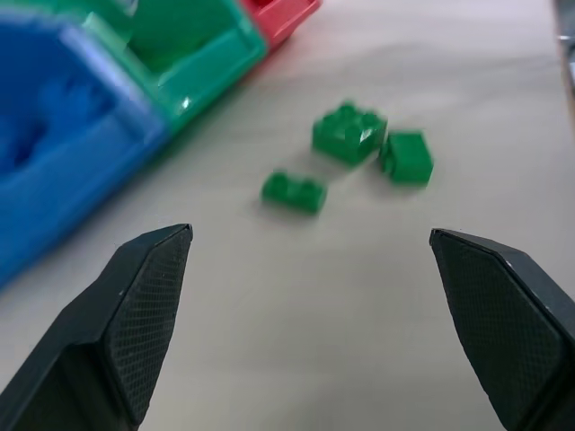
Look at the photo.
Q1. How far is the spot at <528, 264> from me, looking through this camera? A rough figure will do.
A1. That's 7cm.

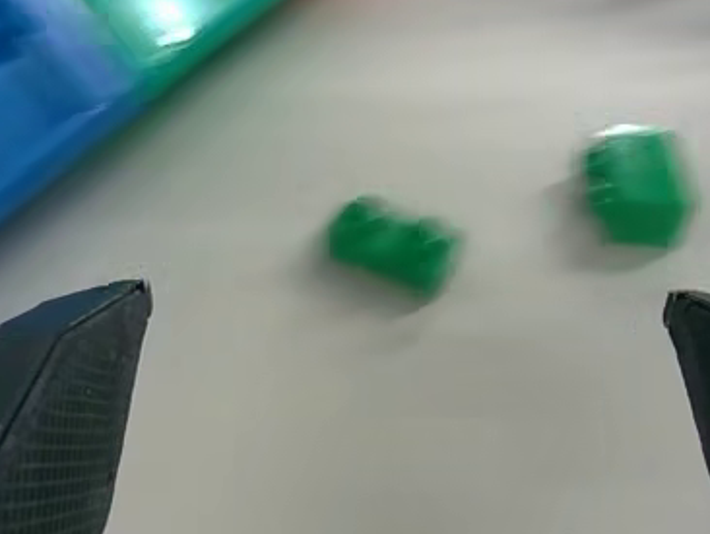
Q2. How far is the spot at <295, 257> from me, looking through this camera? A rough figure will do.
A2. That's 20cm.

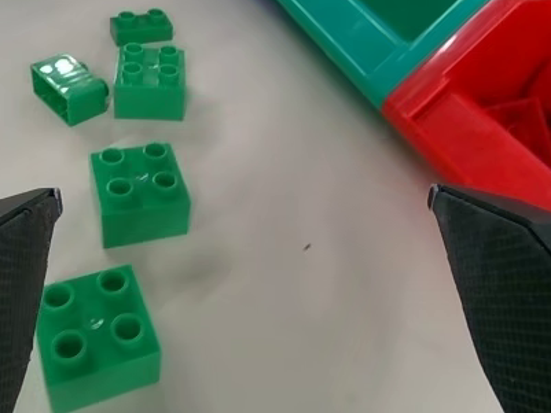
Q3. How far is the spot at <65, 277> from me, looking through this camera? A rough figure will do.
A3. That's 18cm.

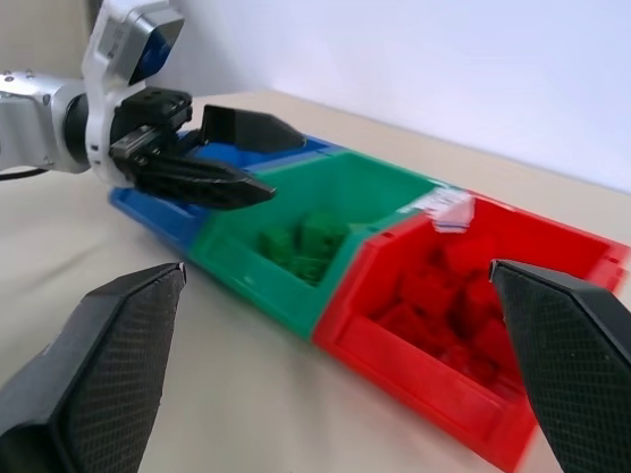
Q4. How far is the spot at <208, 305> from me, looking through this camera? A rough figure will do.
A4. That's 32cm.

